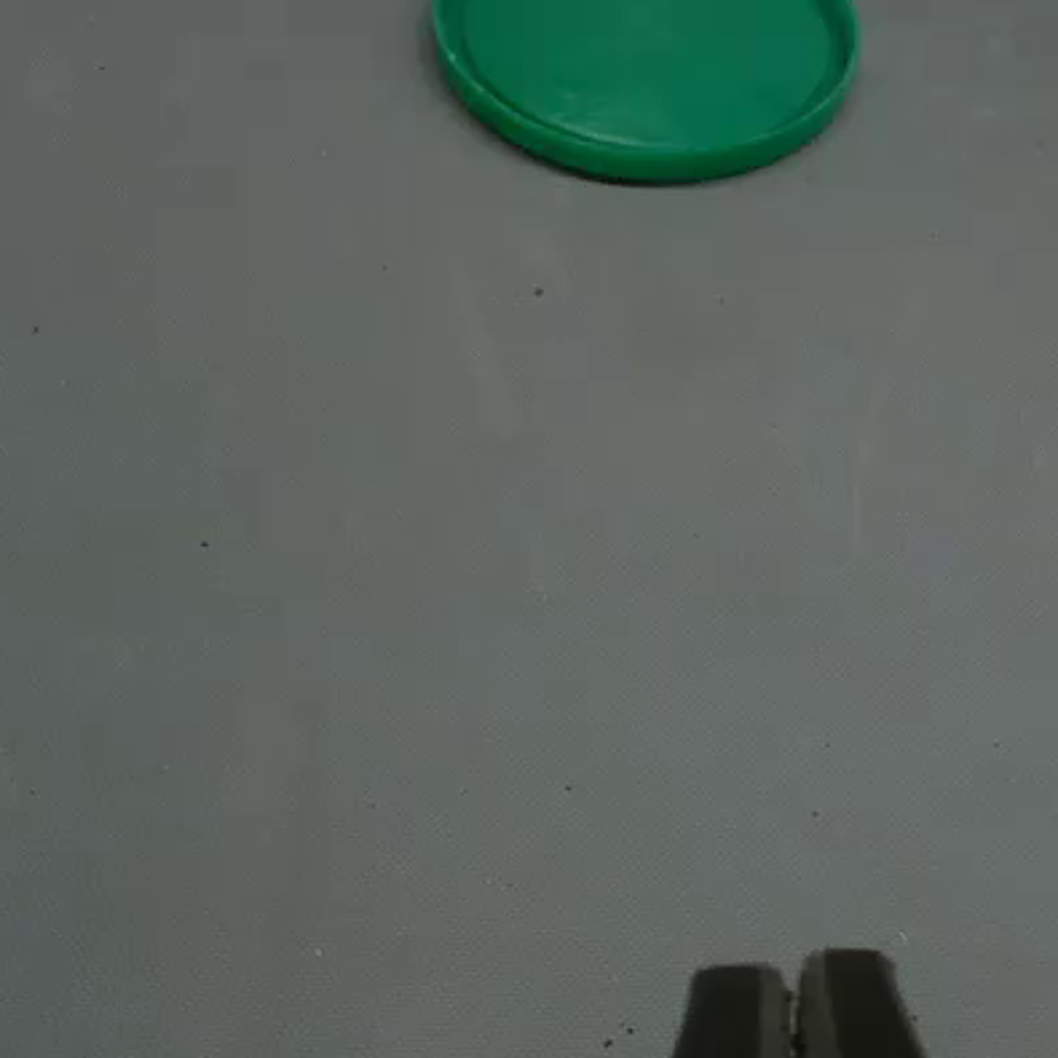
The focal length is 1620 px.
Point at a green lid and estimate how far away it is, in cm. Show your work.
Position in the image: (649, 70)
Opposite edges: (451, 89), (850, 89)
Size in pixels = 850 - 451 = 399 px
Real size ≈ 7.9 cm
Depth = focal length * real size / size in pixels = 1620 * 7.9 / 399 = 32.1 cm
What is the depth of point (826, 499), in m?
0.281
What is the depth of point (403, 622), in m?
0.257
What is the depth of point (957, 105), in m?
0.345
